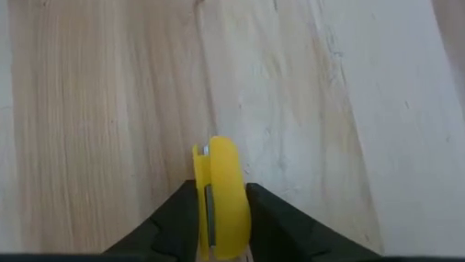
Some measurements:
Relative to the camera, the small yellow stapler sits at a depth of 0.09 m.
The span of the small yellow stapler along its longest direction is 0.04 m.
